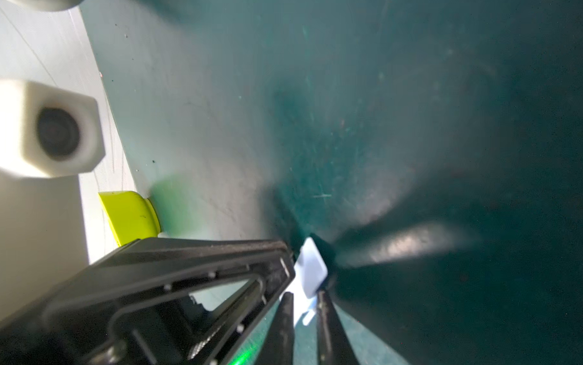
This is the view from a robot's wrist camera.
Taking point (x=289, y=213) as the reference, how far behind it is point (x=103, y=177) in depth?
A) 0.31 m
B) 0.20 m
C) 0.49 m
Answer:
A
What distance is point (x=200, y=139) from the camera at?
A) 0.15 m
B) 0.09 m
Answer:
A
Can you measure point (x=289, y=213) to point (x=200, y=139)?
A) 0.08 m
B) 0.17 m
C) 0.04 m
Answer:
A
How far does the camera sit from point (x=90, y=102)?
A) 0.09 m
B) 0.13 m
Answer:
A
